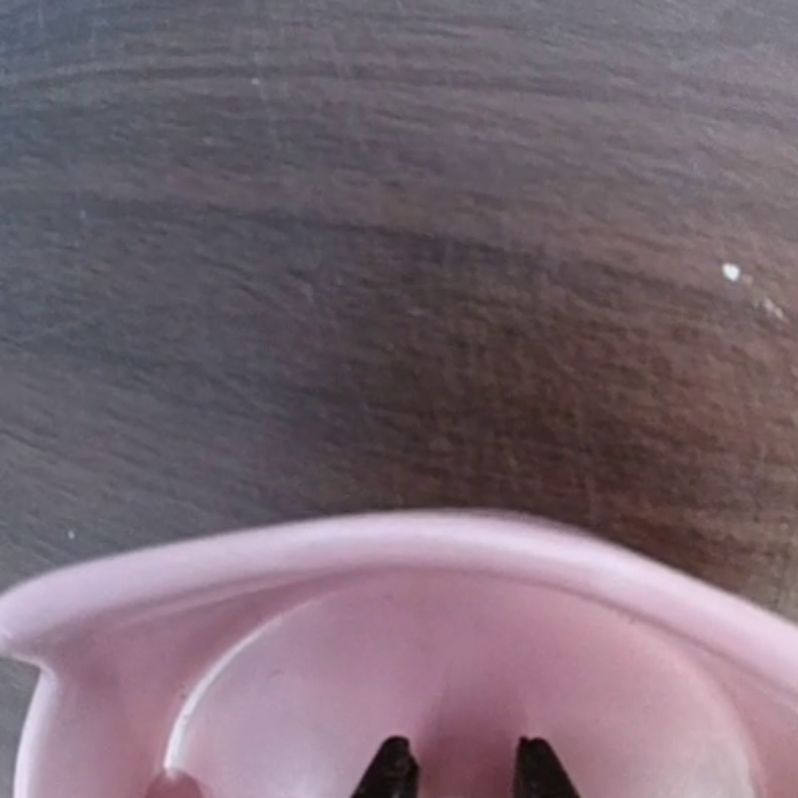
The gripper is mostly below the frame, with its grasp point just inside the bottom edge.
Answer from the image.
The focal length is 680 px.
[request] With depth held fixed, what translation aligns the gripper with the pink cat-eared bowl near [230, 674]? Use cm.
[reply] 3.9 left, 0.5 up
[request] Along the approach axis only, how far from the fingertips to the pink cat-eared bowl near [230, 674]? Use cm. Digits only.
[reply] 1.3
